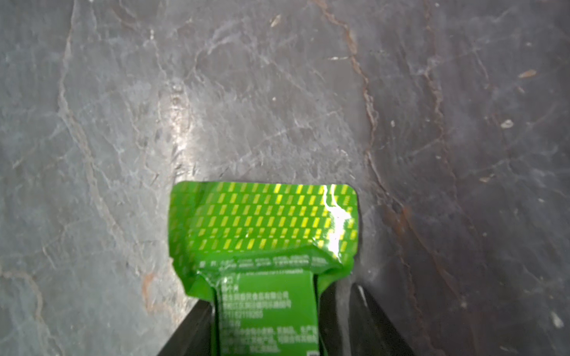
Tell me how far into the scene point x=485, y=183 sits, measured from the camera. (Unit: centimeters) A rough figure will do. I'd say 10 cm.
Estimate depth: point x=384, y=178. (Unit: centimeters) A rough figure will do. The depth is 10 cm.
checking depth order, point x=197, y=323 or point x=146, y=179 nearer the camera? It looks like point x=197, y=323 is nearer.
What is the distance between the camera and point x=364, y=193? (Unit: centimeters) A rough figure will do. I'd estimate 10 cm.
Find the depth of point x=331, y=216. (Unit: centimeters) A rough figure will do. It's 10 cm away.
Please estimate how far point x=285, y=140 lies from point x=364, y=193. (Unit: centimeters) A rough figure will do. Somewhere around 4 cm.
